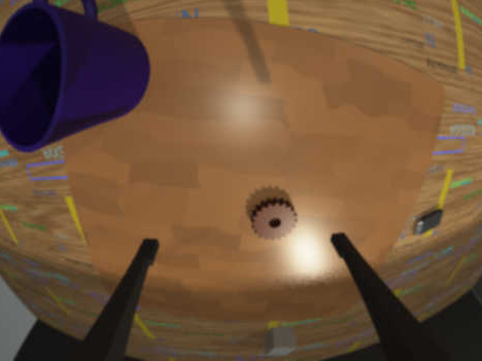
Q1. Tell me if the tool tip is pointed at the gear at <271, 212> with no more than 2 cm of miss. (yes/no)
A1. No

Q2. Tell me if the tool tip is pointed at the mug at <89, 69> with no more than 4.8 cm of miss. (yes/no)
A2. No

Q3. How do I get my jaws over to the plug at <427, 222>? Need all three directions. Report lengths in cm. Reply in plain English.
A3. That's 23.4 cm right, 5.8 cm down and 5.2 cm forward.

Q4. Need to align with the block at <279, 340>: what's my horizontal and vertical correction in cm? Reply in plain English.
A4. 6.4 cm right and 25.5 cm down, roughly.

Q5. left or right of the jaws: pixel <266, 72>
Reply in plain English.
A5. Right!

Q6. Going 9.4 cm along the direction the fingers point: short of the gear at <271, 212> still? (yes/no)
A6. No

Q7. What's the image-vertical offset of pixel <266, 72> from the gripper's line in the wrist camera in cm? Reply in plain English.
A7. Go 8.3 cm up.

